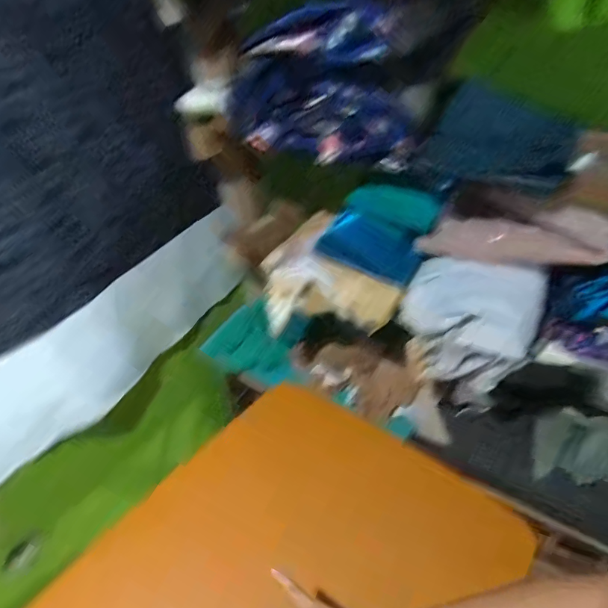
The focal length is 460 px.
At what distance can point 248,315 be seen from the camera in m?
1.025

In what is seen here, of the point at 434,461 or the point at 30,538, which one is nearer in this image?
the point at 434,461

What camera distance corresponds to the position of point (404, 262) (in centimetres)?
70.0

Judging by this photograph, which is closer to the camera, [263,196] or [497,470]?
[497,470]

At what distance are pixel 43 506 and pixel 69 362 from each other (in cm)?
32.0

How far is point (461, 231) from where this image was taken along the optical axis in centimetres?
64.8

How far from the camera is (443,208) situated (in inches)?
26.32

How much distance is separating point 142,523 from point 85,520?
434 mm

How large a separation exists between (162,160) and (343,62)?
434 mm

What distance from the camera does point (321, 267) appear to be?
0.734 metres

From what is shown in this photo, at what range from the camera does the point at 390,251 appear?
2.294 ft

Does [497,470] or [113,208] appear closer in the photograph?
[497,470]

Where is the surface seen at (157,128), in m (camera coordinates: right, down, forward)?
(-0.265, -0.318, 0.834)

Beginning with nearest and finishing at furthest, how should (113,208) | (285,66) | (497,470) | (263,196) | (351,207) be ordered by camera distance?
1. (285,66)
2. (351,207)
3. (497,470)
4. (113,208)
5. (263,196)

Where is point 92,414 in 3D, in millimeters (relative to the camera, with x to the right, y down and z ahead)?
(-497, 259, 1083)

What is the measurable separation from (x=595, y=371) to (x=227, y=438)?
1.870ft

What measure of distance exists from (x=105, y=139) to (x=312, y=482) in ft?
2.271

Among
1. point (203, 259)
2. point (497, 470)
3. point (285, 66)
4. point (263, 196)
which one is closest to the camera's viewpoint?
point (285, 66)

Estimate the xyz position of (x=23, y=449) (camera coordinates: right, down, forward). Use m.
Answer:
(-0.620, 0.321, 1.016)

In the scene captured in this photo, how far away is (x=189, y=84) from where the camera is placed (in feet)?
2.672

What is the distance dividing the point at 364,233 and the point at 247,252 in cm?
45.5

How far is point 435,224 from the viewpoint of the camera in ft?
2.189

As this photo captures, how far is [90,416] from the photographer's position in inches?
42.43
